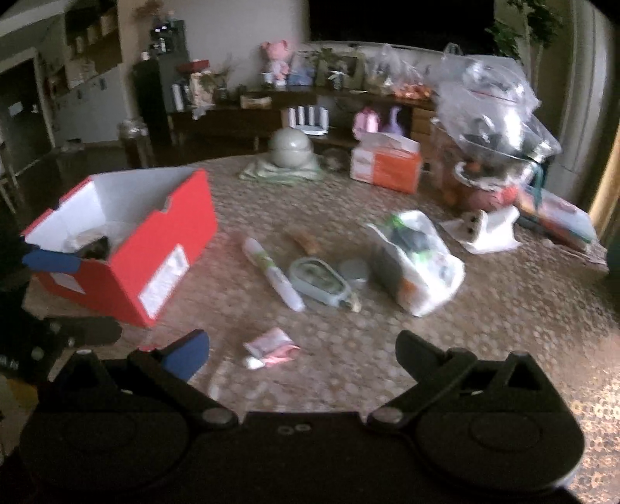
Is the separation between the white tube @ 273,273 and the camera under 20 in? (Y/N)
Y
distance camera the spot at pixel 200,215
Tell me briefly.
15.3 in or so.
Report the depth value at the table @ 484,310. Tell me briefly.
About 12.1 in from the camera.
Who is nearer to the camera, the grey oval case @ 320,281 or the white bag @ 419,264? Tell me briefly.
The white bag, I think.
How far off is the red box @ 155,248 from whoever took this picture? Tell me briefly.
The camera is 11.9 in from the red box @ 155,248.
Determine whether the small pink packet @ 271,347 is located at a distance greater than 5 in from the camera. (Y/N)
Y
